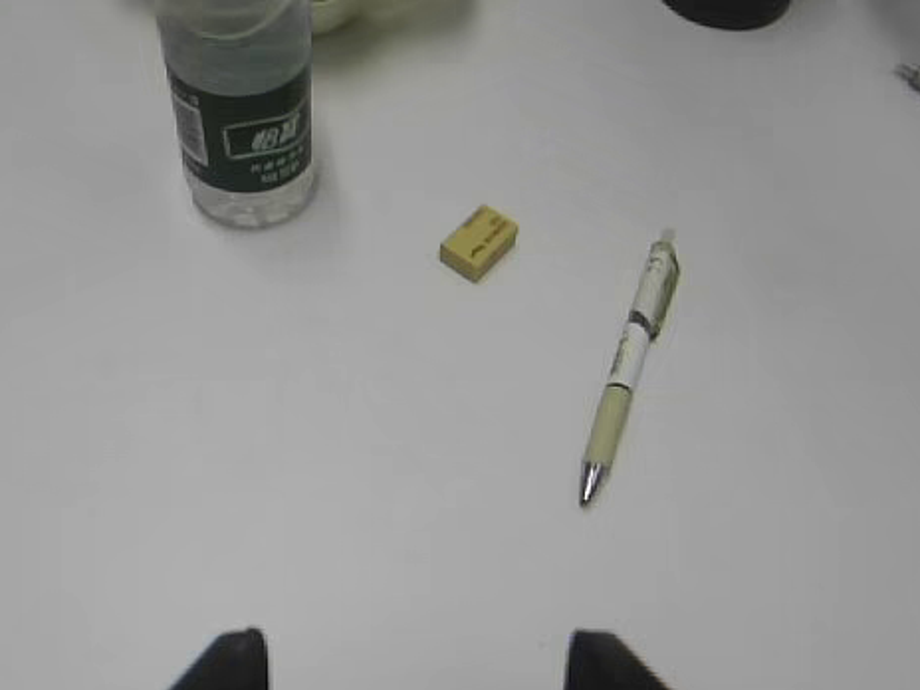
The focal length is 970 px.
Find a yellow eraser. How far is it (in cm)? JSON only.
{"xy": [482, 238], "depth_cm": 43.2}
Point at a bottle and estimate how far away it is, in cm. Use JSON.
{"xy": [236, 54], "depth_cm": 36.6}
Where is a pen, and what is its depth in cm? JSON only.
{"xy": [645, 318], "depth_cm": 41.5}
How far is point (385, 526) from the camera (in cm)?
37.1
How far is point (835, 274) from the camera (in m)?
0.443
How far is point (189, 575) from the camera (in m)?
0.358
